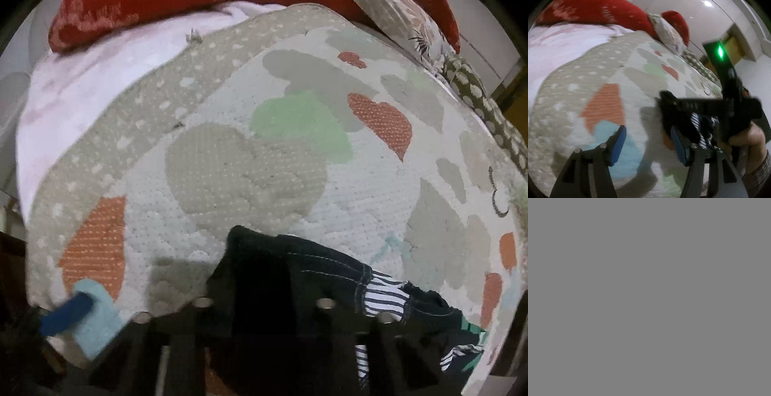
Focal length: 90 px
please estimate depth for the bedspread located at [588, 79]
approx. 13.3 cm
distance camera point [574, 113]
approx. 9.0 cm
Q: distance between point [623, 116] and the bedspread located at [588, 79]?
approx. 8.9 cm
